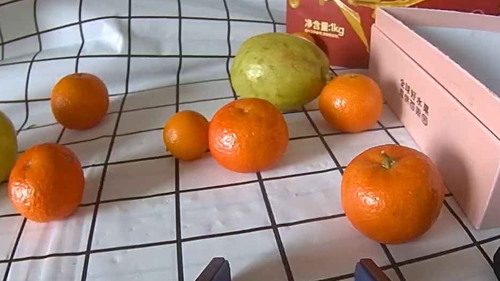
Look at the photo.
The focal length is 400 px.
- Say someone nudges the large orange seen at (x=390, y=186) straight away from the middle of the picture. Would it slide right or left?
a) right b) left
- a) right
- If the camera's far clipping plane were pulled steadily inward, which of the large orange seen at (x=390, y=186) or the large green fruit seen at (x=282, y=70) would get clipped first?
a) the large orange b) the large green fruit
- b) the large green fruit
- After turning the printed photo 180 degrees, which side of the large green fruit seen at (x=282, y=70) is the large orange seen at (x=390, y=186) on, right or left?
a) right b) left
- b) left
